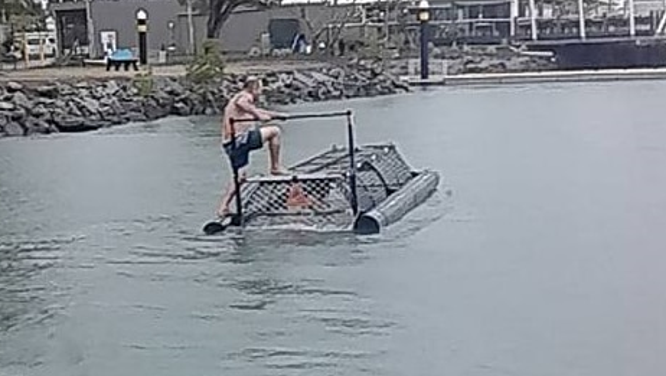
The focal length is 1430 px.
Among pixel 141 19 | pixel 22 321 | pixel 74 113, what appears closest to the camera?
pixel 22 321

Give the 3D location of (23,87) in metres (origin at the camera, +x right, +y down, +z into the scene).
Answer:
(-7.24, -2.36, 33.47)

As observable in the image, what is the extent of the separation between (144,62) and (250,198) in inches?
1162

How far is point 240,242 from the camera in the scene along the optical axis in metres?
13.8

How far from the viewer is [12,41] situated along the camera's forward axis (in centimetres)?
5520

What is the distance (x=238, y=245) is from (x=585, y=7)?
171 feet

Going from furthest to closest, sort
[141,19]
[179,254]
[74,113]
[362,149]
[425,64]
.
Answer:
[425,64]
[141,19]
[74,113]
[362,149]
[179,254]

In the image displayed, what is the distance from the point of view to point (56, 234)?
15236 mm

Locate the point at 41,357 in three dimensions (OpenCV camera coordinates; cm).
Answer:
(-193, 112, 946)

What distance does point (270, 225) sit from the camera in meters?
14.4

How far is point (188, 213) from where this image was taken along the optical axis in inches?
642

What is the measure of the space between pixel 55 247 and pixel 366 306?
182 inches

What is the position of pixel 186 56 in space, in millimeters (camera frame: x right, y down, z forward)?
(-5264, -4719, 51435)

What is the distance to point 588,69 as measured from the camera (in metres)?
57.7

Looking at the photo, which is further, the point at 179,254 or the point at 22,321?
the point at 179,254

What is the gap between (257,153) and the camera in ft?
76.8

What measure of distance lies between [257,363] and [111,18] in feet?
161

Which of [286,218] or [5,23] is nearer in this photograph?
[286,218]

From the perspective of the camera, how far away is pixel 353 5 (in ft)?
181

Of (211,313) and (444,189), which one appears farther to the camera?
(444,189)

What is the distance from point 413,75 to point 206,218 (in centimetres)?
3797

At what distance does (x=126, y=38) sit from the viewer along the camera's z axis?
185ft

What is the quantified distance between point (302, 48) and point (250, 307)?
44178 mm
